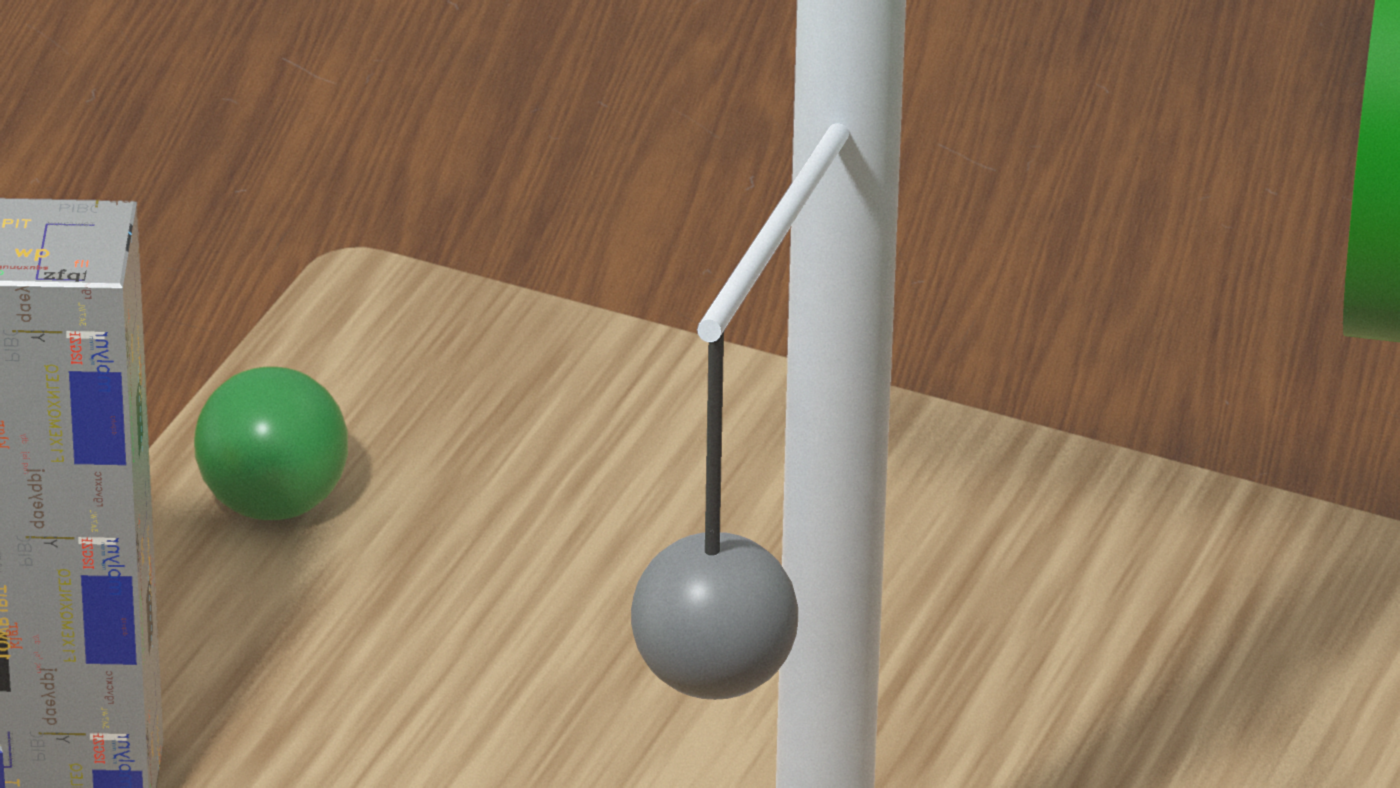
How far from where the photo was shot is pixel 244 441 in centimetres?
173.3

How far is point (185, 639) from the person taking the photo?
171.6 cm

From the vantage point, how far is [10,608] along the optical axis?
1.603 metres

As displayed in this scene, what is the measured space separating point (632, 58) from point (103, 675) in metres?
0.417

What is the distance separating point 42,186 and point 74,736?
1.038ft

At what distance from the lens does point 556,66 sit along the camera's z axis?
196.0 cm

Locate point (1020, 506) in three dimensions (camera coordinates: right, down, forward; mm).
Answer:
(94, 33, 1772)

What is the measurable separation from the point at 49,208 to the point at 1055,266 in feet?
1.353

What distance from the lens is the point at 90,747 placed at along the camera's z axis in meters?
1.630

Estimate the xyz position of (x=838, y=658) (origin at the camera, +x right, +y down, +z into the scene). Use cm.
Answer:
(3.5, 6.6, 151.8)

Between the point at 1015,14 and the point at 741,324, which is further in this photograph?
the point at 1015,14

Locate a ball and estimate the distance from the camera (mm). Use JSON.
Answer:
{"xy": [271, 443], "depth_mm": 1732}

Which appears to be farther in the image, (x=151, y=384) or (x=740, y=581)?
(x=151, y=384)

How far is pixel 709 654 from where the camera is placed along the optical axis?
4.284 ft

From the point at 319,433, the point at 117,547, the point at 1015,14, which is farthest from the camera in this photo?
the point at 1015,14

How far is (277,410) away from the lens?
1.734 meters

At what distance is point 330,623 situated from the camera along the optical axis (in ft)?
5.653

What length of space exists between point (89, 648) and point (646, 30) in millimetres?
437
